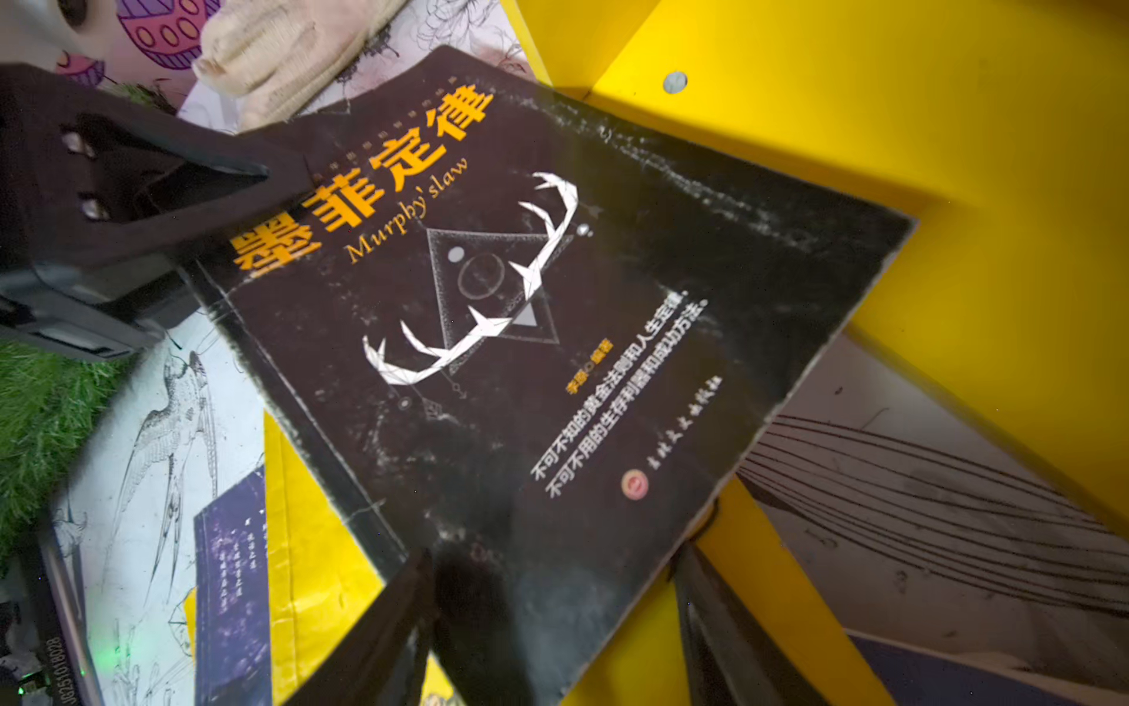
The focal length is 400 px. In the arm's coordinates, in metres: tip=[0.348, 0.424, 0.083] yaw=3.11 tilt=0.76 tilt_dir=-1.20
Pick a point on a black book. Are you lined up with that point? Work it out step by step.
Black book: pixel (550, 342)
Spot straight below the gripper: (549, 571)
Offset right in the image ≈ -0.004 m
Offset up in the image ≈ 0.054 m
Image right, in the arm's axes = (cos(yaw), sin(yaw)) = (cos(3.11), sin(3.11)) = (-1.000, 0.032)
Image up, in the arm's axes = (-sin(yaw), cos(yaw)) = (-0.032, -1.000)
Move = offset right * image right + offset up * image up = -0.004 * (-1.000, 0.032) + 0.054 * (-0.032, -1.000) = (0.002, -0.054) m
New position = tip + move = (0.348, 0.424) + (0.002, -0.054) = (0.350, 0.370) m
Length of the move = sqrt(0.002^2 + (-0.054)^2) = 0.054 m
Lined up (within 0.02 m)? 0.054 >= 0.02, so no
